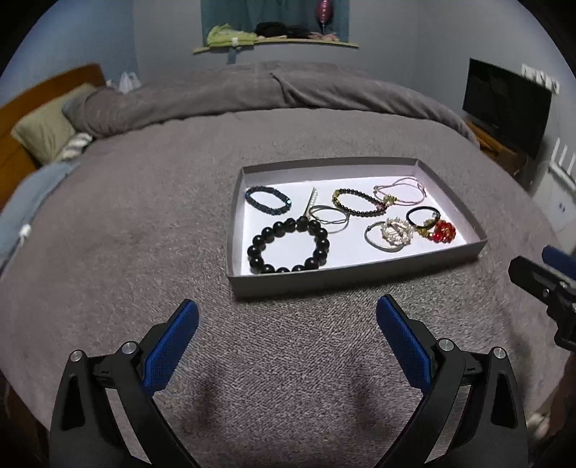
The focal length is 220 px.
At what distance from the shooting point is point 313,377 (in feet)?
0.471

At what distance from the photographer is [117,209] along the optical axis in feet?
1.016

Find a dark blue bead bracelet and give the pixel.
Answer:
(267,200)

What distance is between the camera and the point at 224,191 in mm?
321

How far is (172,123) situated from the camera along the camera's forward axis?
0.634m

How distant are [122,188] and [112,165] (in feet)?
0.659

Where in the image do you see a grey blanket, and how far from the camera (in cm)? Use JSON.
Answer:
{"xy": [144, 252], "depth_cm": 24.0}

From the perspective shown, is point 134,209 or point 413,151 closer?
point 134,209

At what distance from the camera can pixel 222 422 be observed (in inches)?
4.74

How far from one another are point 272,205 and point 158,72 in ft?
8.070

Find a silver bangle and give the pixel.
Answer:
(390, 234)

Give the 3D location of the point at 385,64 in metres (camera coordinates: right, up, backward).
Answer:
(1.027, 1.827, -1.638)

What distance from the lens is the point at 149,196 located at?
330 mm

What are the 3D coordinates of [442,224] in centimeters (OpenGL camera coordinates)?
(19.9, 1.7, -23.6)

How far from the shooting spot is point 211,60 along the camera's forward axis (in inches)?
61.51

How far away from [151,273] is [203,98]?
27.56 inches

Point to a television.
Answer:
(504, 103)

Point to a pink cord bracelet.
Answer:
(399,191)

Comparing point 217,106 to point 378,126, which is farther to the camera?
point 217,106

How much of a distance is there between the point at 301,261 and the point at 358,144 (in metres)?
0.333

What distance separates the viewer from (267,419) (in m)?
0.124

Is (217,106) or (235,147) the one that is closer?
(235,147)

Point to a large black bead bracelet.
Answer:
(288, 245)
